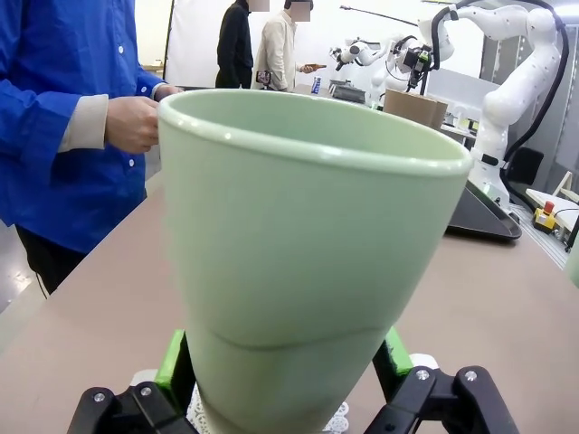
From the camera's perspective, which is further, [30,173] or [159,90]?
[159,90]

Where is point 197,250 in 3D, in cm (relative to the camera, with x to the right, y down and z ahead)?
(-1.8, 0.6, 6.5)

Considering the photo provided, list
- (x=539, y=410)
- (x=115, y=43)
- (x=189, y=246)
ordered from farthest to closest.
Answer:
1. (x=115, y=43)
2. (x=539, y=410)
3. (x=189, y=246)

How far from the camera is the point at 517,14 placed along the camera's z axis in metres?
0.707

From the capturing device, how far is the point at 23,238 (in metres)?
0.463

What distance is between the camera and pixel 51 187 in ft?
1.324

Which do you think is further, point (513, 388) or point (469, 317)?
point (469, 317)

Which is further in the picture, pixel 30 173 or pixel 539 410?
pixel 30 173

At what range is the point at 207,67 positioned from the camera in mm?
2703

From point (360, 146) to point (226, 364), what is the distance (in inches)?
3.32

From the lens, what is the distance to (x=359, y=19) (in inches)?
98.63

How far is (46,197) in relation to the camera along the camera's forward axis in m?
0.403

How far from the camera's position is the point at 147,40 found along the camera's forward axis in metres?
3.926

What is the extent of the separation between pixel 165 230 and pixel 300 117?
0.251m

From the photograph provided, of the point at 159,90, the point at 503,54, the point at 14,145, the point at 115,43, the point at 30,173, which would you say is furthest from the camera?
the point at 503,54

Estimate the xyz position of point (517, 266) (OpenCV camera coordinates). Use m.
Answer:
(0.307, 0.062, 0.358)

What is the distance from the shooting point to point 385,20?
2.419 meters

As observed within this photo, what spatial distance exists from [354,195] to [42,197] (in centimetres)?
51.4

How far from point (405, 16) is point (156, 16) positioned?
3335 millimetres

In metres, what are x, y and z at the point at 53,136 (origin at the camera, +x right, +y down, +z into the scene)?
(-0.313, -0.112, 0.351)

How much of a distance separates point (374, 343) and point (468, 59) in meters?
3.900

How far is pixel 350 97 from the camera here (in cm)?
226.0

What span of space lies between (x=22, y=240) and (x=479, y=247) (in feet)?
2.504
